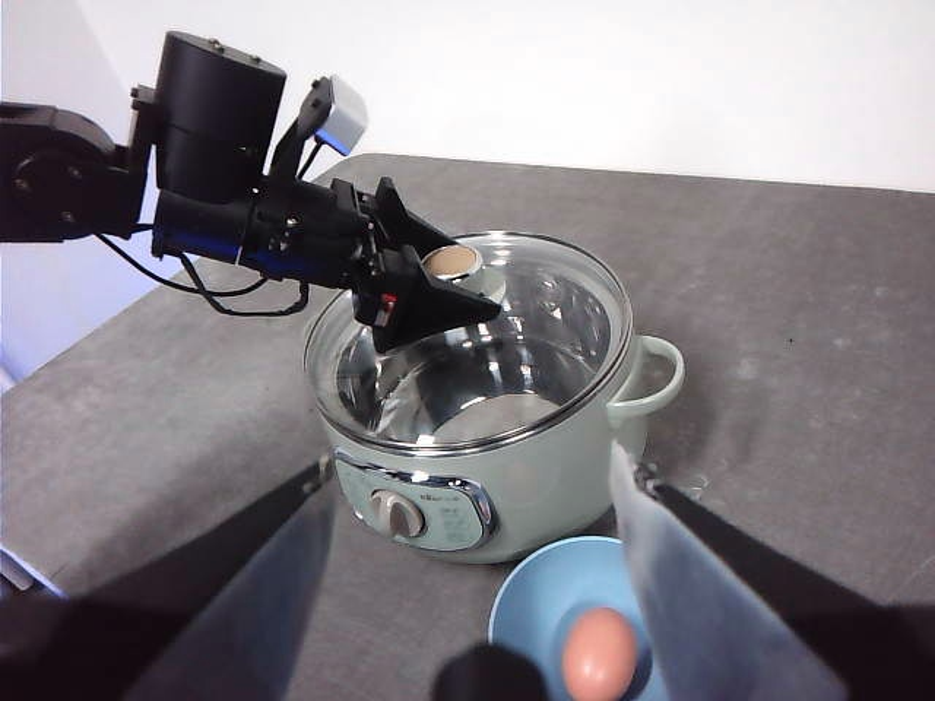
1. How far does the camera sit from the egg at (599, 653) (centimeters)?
37.6
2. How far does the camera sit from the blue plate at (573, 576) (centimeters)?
41.8
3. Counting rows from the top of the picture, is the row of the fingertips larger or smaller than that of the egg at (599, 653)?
smaller
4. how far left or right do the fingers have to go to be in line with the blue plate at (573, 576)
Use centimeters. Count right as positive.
6.0
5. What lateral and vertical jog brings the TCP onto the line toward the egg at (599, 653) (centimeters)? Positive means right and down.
(6.9, 22.5)
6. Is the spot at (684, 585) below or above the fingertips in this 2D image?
below
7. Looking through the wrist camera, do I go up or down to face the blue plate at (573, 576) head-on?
down
